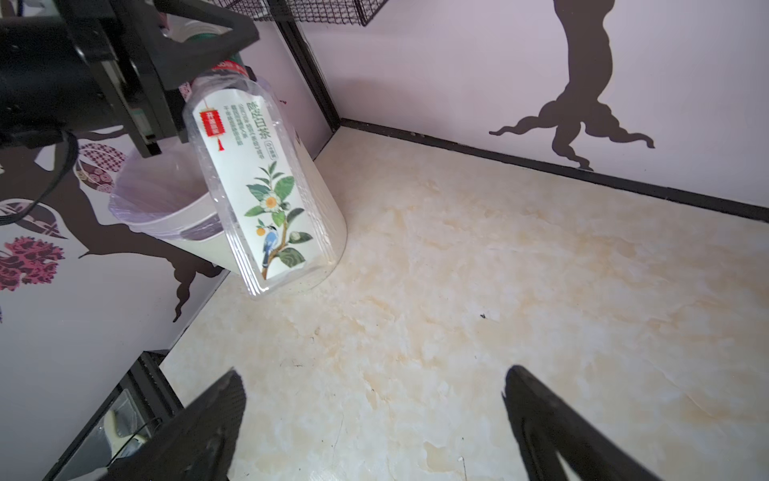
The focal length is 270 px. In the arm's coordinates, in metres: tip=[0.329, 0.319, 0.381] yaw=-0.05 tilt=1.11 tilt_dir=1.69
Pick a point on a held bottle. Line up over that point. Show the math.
Held bottle: at (257, 187)
Where the gripper would land: (450, 418)
Offset right in the picture ≈ -0.077 m
Offset up in the picture ≈ 0.108 m
Picture right, in the arm's axes = (cos(yaw), sin(yaw)) = (cos(-0.05), sin(-0.05)) = (0.999, -0.050)
Picture up, in the arm's axes = (-sin(yaw), cos(yaw)) = (0.050, 0.999)
Move = offset right · picture right + offset up · picture up = -0.077 · (0.999, -0.050) + 0.108 · (0.050, 0.999) = (-0.072, 0.112) m
New position = tip + move = (0.329, 0.319) + (-0.072, 0.112) = (0.257, 0.431) m
Distance to move = √((-0.072)² + 0.112²) = 0.133 m
Lined up before the move (within 0.02 m)? 0.133 ≥ 0.02, so no
